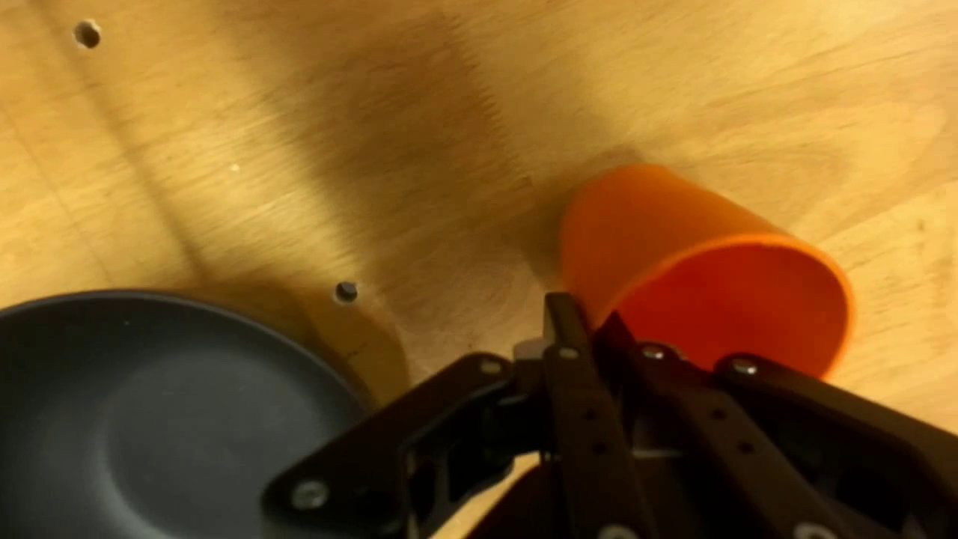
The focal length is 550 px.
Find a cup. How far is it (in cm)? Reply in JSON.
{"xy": [666, 213], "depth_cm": 16.6}
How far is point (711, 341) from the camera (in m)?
0.20
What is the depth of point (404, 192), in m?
0.22
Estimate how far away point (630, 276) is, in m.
0.15
